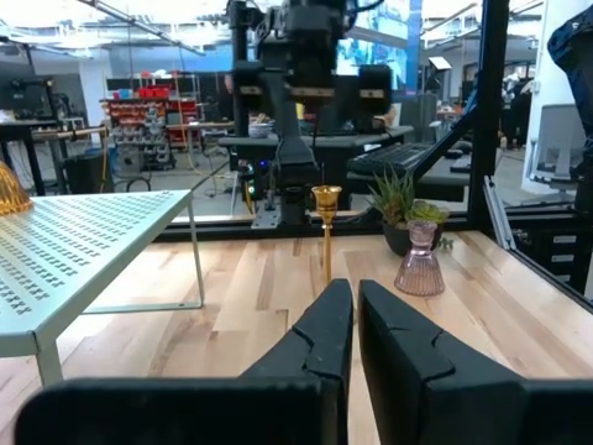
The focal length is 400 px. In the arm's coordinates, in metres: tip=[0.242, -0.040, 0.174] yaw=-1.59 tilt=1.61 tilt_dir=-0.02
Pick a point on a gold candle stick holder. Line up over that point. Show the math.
Gold candle stick holder: at (328, 192)
Going straight down, the gripper lands: below the picture
Error right in the picture ≈ -0.002 m
Error up in the picture ≈ 0.297 m
Picture right, in the arm's axes = (cos(yaw), sin(yaw)) = (cos(-1.59), sin(-1.59)) = (-0.019, -1.000)
Picture up, in the arm's axes = (-sin(yaw), cos(yaw)) = (1.000, -0.019)
Move = error right × picture right + error up × picture up = -0.002 × (-0.019, -1.000) + 0.297 × (1.000, -0.019) = (0.297, -0.004) m
New position = tip + move = (0.242, -0.040) + (0.297, -0.004) = (0.539, -0.044) m
Distance to move = √(0.297² + (-0.004)²) = 0.297 m
Lined up already (within 0.02 m)? 0.297 ≥ 0.02, so no
